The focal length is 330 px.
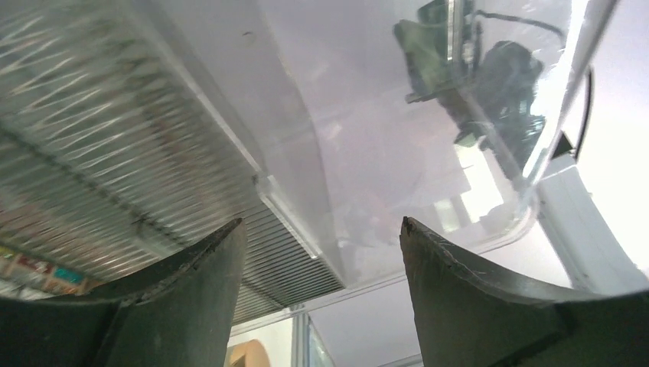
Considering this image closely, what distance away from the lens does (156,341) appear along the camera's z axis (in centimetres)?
7.0

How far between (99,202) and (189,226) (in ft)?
0.114

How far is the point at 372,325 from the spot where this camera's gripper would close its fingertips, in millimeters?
653

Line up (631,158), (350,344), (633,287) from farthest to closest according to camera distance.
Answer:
(350,344), (631,158), (633,287)

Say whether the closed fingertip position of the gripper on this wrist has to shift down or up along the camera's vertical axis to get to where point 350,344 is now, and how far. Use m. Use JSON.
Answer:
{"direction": "down", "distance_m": 0.342}

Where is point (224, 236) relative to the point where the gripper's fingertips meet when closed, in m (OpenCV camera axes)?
(-0.035, 0.001, -0.032)

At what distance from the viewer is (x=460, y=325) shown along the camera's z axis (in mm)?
82

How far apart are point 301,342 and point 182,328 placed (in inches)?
22.16

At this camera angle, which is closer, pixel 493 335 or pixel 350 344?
pixel 493 335

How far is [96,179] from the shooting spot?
0.372ft

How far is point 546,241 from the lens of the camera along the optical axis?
0.656 metres

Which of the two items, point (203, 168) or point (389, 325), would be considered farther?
point (389, 325)

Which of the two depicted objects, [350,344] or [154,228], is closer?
[154,228]

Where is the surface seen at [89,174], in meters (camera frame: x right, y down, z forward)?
(-0.081, -0.003, 0.112)

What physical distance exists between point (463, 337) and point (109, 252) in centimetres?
14.3

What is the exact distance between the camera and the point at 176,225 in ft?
0.459

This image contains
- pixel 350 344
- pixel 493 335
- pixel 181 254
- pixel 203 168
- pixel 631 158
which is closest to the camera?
pixel 493 335

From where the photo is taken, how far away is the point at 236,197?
5.41 inches

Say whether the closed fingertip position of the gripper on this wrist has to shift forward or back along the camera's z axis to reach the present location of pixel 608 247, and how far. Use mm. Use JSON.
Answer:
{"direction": "forward", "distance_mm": 212}

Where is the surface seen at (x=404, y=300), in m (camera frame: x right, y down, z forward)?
(0.168, 0.250, 0.705)

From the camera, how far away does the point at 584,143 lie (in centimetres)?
57.4

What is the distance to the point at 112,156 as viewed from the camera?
109 millimetres

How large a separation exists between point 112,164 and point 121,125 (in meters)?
0.017

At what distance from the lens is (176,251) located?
0.149 m

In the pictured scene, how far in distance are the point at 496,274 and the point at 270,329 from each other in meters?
0.462

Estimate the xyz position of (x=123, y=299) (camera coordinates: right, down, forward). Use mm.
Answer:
(-38, 21, 61)
